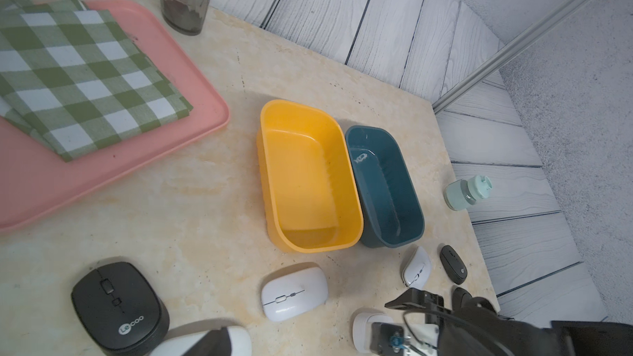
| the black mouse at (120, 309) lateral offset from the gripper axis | 8.3 inches left |
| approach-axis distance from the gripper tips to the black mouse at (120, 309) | 4.0 inches |
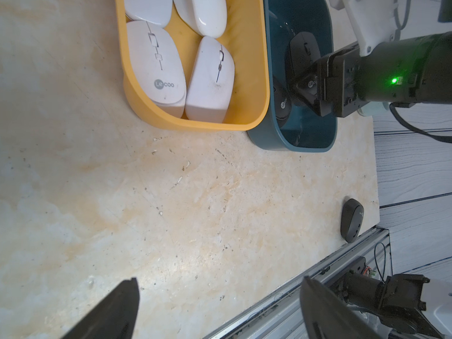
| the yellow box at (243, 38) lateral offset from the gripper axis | 1.5 inches right |
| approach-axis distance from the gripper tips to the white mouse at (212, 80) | 7.6 inches |
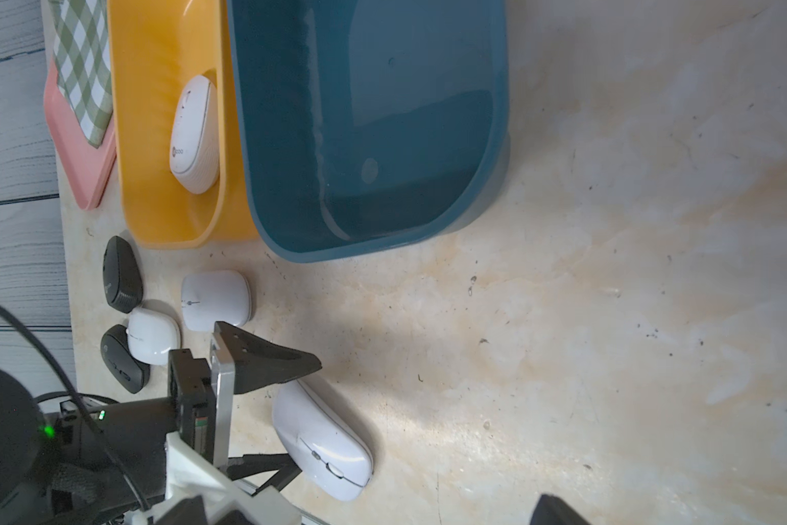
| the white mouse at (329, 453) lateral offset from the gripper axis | 1.4 inches left |
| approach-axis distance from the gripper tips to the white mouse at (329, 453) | 5.3 inches |
